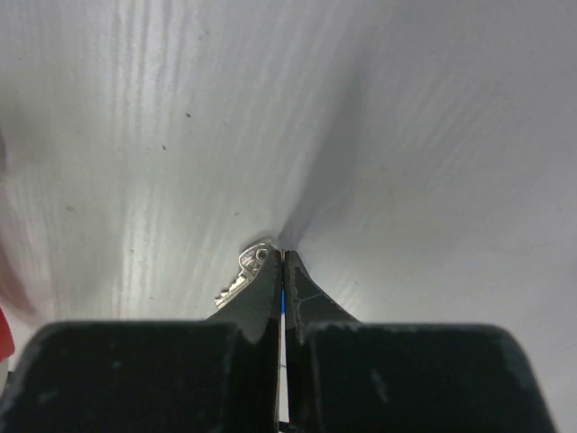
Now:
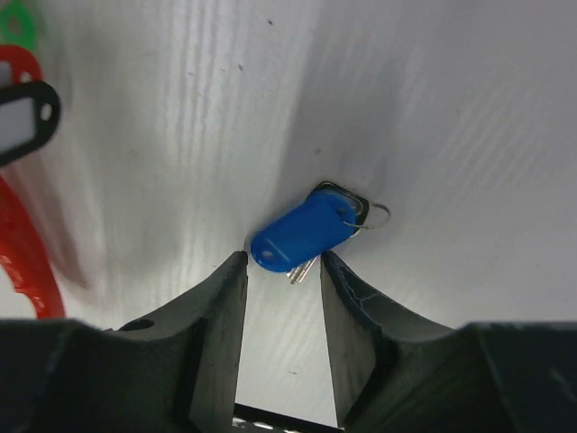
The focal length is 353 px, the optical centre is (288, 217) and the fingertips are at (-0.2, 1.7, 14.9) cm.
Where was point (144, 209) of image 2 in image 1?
[85, 252]
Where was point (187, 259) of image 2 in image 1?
[127, 291]
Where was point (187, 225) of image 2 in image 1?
[124, 265]
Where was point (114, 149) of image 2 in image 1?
[52, 204]
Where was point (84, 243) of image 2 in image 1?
[30, 277]
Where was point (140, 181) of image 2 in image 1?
[78, 230]
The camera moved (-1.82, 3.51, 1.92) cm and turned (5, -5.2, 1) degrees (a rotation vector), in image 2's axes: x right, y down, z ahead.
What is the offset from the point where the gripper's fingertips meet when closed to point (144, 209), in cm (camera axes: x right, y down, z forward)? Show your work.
Match in image 1: (85, 252)
Lens distortion: small
Corrected for the turn = (85, 252) rotated by (-5, 5.2, -1) degrees = (124, 284)
Disparity in y = 284 - 209 = 75 px
Pixels from centre = 284 - 217 = 67 px
Depth = (focal length × move down - pixels from centre × move ahead) / disparity = (353 × 3.51 - 67 × 1.92) / 75 = (1239.03 - 128.64) / 75 = 1110.39 / 75 = 14.8 cm
Right of the camera = (x - centre x) × depth / focal length = (144 - 288) × 14.8 / 353 = -6.0 cm
Down from the camera = (y - centre y) × depth / focal length = (209 - 217) × 14.8 / 353 = -0.3 cm
Offset = (right, down, depth) - fingertips = (-6.0, -0.3, 14.8) - (-0.2, 1.7, 14.9) = (-5.8, -2.0, -0.1) cm
Between the fingers? no
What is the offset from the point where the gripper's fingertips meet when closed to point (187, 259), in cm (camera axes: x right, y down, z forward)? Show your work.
Match in image 1: (127, 291)
Lens distortion: small
Corrected for the turn = (127, 291) rotated by (-5, 5.2, -1) degrees = (163, 323)
Disparity in y = 323 - 259 = 64 px
Pixels from centre = 323 - 217 = 106 px
Depth = (focal length × move down - pixels from centre × move ahead) / disparity = (353 × 3.51 - 106 × 1.92) / 64 = (1239.03 - 203.52) / 64 = 1035.51 / 64 = 16.2 cm
Right of the camera = (x - centre x) × depth / focal length = (187 - 288) × 16.2 / 353 = -4.6 cm
Down from the camera = (y - centre y) × depth / focal length = (259 - 217) × 16.2 / 353 = 1.9 cm
Offset = (right, down, depth) - fingertips = (-4.6, 1.9, 16.2) - (-0.2, 1.7, 14.9) = (-4.4, 0.2, 1.3) cm
Between the fingers? maybe
